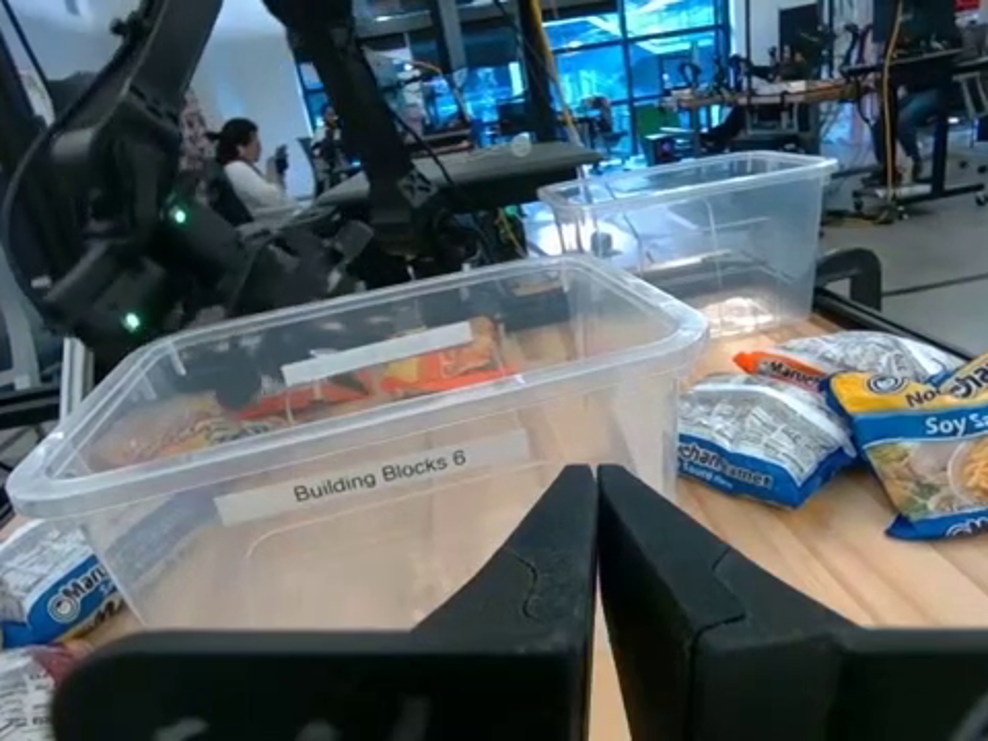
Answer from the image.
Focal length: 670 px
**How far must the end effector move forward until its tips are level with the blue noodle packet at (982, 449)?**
22.9 cm

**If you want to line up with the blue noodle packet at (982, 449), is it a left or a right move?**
right

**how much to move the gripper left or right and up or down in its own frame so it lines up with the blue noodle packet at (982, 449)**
right by 23.3 cm; down by 10.9 cm

